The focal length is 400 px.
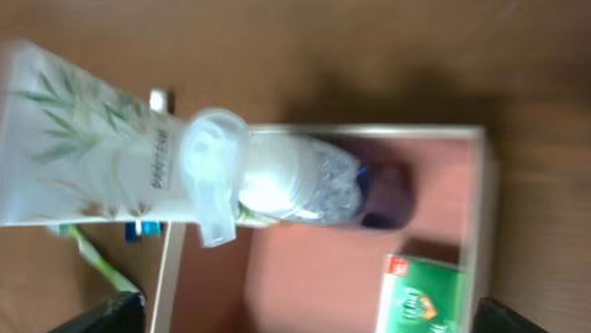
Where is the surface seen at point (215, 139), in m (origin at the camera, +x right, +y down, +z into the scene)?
(-0.032, -0.010, 0.162)

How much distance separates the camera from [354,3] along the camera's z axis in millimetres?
337

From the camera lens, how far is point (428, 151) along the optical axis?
236mm

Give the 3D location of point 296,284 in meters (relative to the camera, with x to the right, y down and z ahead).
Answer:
(0.001, 0.093, 0.312)

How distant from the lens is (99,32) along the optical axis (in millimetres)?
536

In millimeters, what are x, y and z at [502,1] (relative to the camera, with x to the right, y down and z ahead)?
(143, -113, 275)

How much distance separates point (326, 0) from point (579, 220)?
256mm

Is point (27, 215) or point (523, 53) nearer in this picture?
point (27, 215)

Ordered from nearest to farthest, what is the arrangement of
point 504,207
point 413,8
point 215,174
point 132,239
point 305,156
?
point 215,174
point 305,156
point 504,207
point 413,8
point 132,239

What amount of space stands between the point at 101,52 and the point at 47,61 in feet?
1.284

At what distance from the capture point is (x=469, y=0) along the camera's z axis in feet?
0.942

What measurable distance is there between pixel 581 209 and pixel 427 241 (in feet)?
0.298

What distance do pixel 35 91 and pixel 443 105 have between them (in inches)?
9.53

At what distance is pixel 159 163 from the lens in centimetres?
21.0

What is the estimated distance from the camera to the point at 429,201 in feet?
0.888

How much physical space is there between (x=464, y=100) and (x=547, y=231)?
100 millimetres

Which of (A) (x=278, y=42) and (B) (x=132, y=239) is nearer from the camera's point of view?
(A) (x=278, y=42)

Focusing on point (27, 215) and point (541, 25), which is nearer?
point (27, 215)

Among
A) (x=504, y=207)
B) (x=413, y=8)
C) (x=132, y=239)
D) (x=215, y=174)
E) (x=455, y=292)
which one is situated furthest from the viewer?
(x=132, y=239)

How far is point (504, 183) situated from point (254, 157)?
170 mm

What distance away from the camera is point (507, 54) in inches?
10.49

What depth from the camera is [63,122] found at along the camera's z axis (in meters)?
0.179

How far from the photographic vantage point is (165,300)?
266mm
